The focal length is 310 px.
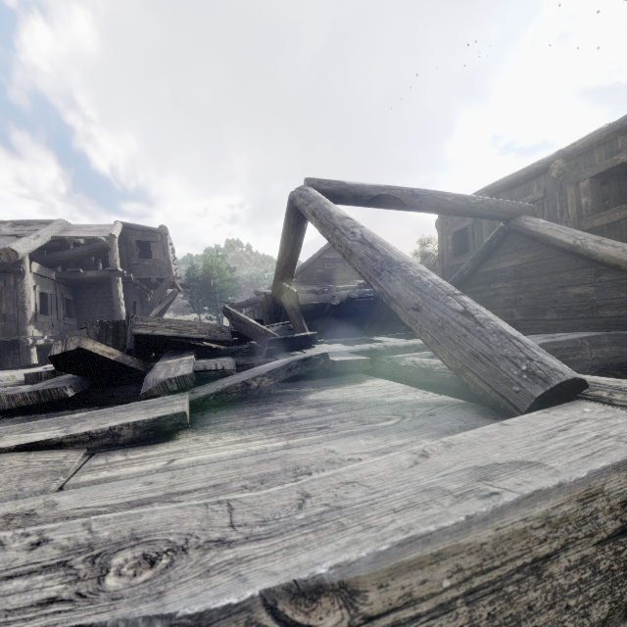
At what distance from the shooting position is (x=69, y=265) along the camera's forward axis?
52.4 ft

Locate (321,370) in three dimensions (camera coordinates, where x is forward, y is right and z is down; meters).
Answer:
(3.24, 0.09, 0.59)

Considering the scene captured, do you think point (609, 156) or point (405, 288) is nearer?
point (405, 288)

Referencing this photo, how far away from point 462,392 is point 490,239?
6.30 meters

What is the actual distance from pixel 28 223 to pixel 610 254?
71.6 feet

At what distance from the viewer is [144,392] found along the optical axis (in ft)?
7.62

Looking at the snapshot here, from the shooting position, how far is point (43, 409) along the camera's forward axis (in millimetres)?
2551

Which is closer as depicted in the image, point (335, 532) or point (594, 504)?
point (335, 532)

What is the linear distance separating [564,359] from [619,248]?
8.41 feet

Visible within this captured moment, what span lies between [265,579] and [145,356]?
419cm

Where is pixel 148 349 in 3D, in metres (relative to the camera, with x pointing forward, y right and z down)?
(4.13, -2.18, 0.47)

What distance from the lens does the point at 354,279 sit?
70.6 ft

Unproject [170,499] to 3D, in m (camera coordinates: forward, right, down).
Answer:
(1.04, -0.47, 0.61)

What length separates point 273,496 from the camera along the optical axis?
921 mm

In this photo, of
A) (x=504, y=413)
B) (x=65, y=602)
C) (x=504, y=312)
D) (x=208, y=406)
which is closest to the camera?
(x=65, y=602)

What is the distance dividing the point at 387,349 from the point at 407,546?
5055 millimetres

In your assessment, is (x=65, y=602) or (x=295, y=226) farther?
(x=295, y=226)

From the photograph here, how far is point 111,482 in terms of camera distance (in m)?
1.19

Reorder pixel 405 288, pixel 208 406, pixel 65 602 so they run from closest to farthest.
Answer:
pixel 65 602 < pixel 208 406 < pixel 405 288

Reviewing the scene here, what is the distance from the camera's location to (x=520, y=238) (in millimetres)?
6699

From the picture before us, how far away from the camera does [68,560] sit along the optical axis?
2.28 feet

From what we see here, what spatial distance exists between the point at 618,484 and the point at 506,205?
7123 mm

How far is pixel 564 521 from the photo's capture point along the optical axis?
2.71 feet
